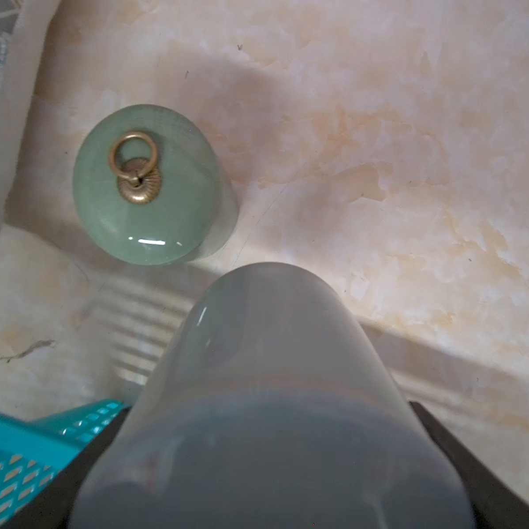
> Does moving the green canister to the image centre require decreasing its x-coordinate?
No.
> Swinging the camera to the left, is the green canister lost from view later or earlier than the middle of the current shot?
Later.
